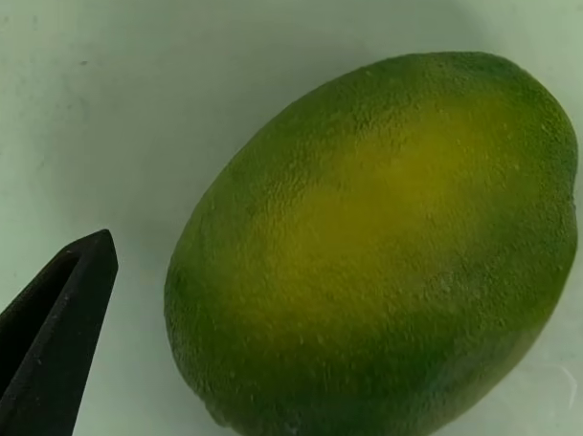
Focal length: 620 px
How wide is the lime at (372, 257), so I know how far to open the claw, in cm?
About 8.1 centimetres.
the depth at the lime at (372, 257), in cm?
Roughly 9.3 centimetres.
